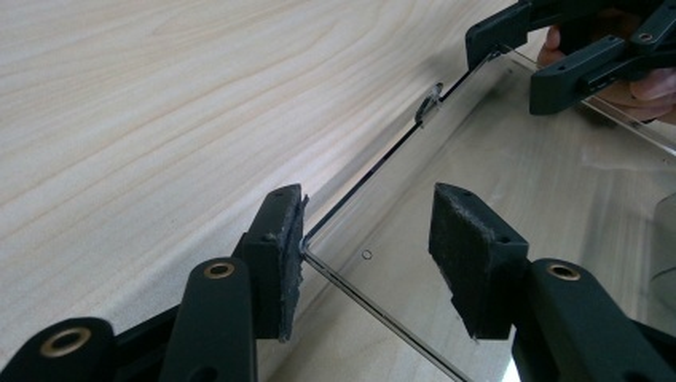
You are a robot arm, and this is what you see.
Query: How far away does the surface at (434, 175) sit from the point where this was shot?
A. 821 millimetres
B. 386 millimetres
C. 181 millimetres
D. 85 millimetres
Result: C
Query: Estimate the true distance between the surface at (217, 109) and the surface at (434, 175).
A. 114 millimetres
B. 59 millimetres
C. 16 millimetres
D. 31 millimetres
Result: A
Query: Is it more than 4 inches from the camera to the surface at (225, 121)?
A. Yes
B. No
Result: A
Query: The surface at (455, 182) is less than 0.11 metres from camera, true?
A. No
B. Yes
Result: A
